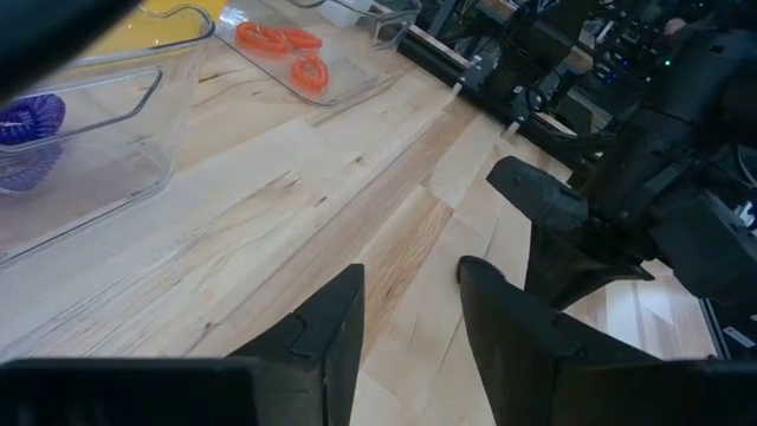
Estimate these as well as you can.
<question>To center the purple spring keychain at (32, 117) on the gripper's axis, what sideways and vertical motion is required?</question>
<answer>The sideways and vertical offset from the gripper's axis to the purple spring keychain at (32, 117) is 21.1 centimeters to the left and 3.5 centimeters up.</answer>
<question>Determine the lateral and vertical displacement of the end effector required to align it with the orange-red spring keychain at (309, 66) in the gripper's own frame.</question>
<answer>In the gripper frame, pointing the fingers straight at the orange-red spring keychain at (309, 66) calls for a shift of 9.5 centimeters to the left and 6.8 centimeters up.</answer>
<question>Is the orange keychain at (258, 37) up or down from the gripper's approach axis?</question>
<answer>To aim directly at the orange keychain at (258, 37), the end effector must shift, in its own frame, up.</answer>
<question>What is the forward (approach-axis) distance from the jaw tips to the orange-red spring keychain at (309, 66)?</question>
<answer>The orange-red spring keychain at (309, 66) is 38.2 centimeters ahead.</answer>
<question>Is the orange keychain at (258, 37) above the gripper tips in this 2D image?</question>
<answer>Yes.</answer>
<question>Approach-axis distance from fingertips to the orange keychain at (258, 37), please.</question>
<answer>Estimated 39.1 centimeters.</answer>
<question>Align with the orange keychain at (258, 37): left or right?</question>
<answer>That's left.</answer>
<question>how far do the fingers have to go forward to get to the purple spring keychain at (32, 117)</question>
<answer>About 12.7 centimeters.</answer>
